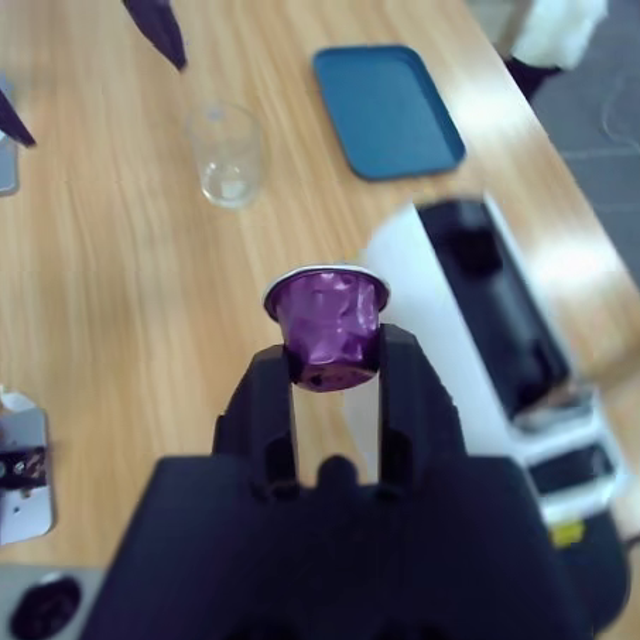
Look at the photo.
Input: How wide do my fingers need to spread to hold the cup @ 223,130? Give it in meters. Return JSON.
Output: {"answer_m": 0.082}
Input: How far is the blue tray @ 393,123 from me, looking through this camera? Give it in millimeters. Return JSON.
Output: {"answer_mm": 579}
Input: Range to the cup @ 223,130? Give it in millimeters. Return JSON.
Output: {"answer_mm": 536}
